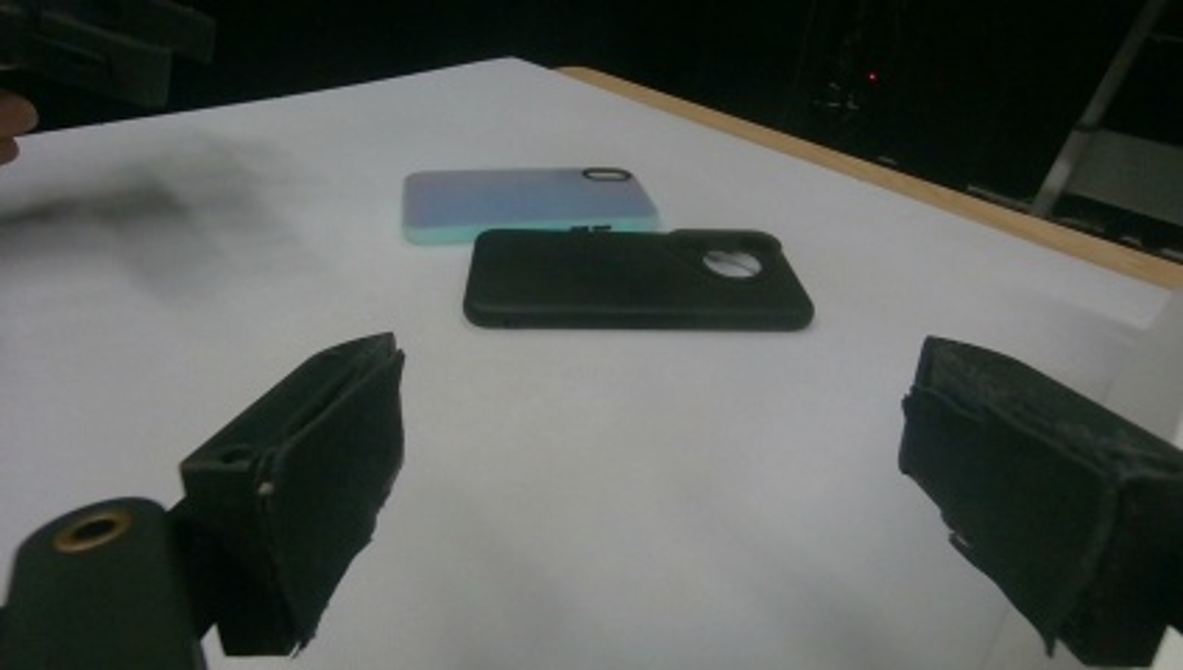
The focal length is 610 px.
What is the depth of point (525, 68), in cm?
61.9
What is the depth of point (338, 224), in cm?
34.4
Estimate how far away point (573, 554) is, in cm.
18.8
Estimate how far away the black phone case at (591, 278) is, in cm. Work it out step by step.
True size ≈ 15.9 cm
Opposite edges: (470, 277), (796, 281)
Size in the image = √((796 − 470)² + (281 − 277)²) = 326 px
Depth = focal length × true size ÷ size in the image = 610 × 15.9 ÷ 326 = 29.8 cm
